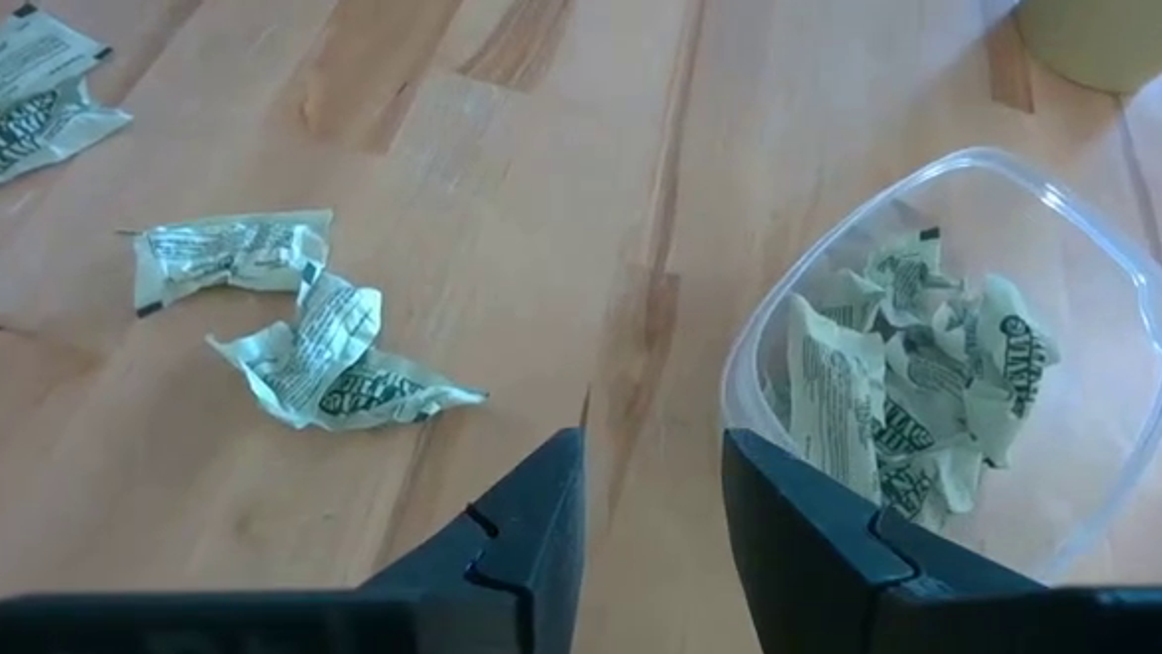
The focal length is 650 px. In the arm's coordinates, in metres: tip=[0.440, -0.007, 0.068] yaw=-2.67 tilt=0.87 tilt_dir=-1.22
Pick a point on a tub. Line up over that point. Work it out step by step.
Tub: at (1151, 377)
Going straight down, the gripper lands at: (606, 556)
Error right in the image ≈ 0.207 m
Error up in the image ≈ 0.071 m
Image right, in the arm's axes = (cos(yaw), sin(yaw)) = (cos(-2.67), sin(-2.67)) = (-0.891, -0.454)
Image up, in the arm's axes = (-sin(yaw), cos(yaw)) = (0.454, -0.891)
Move = error right · image right + error up · image up = 0.207 · (-0.891, -0.454) + 0.071 · (0.454, -0.891) = (-0.152, -0.157) m
Target = tip + move = (0.440, -0.007) + (-0.152, -0.157) = (0.288, -0.164) m
Distance to move = √((-0.152)² + (-0.157)²) = 0.219 m
Lined up before the move (within 0.02 m)? 0.219 ≥ 0.02, so no
